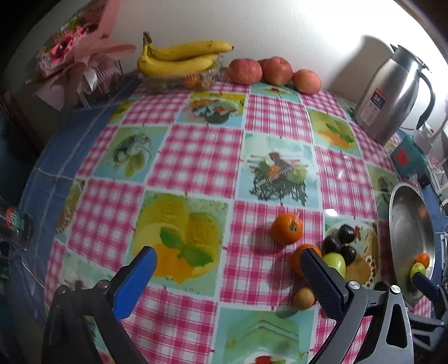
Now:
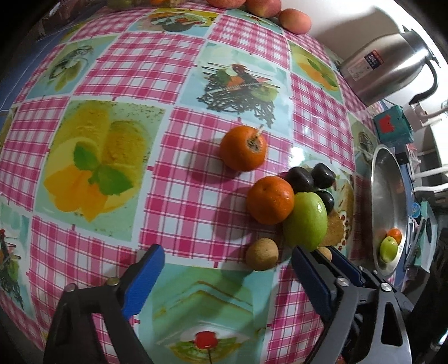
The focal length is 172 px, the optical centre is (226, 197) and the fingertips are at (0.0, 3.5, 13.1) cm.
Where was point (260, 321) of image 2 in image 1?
[304, 347]
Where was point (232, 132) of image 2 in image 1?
[278, 220]
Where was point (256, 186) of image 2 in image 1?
[297, 254]
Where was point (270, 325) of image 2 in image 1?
[312, 350]
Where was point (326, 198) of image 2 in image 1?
[349, 252]
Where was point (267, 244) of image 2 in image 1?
[307, 290]
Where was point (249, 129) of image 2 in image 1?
[289, 217]
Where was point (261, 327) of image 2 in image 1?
[305, 352]
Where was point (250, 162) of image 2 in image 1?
[292, 238]
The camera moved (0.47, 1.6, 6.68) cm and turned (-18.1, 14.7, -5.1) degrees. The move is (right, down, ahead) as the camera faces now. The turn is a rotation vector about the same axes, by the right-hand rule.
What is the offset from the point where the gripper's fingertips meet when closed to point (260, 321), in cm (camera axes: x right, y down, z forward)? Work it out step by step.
Match in image 1: (304, 347)
Lens distortion: too large to triangulate
Depth ~ 12.4 cm
Right of the camera ~ 3.1 cm
Down from the camera ~ 11.2 cm
From the fingertips = (right, down, depth) - fingertips = (3.1, 11.2, 12.4) - (0.0, 3.5, 13.1) = (3.1, 7.7, -0.7) cm
Is that point where the fingertips would close? no
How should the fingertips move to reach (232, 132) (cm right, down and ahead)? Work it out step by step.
Match in image 1: (278, 220)
Lens distortion: too large to triangulate
Depth ~ 11.5 cm
Right of the camera ~ 0.4 cm
Down from the camera ~ -4.6 cm
From the fingertips = (right, down, depth) - fingertips = (0.4, -4.6, 11.5) - (0.0, 3.5, 13.1) = (0.4, -8.1, -1.6) cm
Is that point where the fingertips would close? no
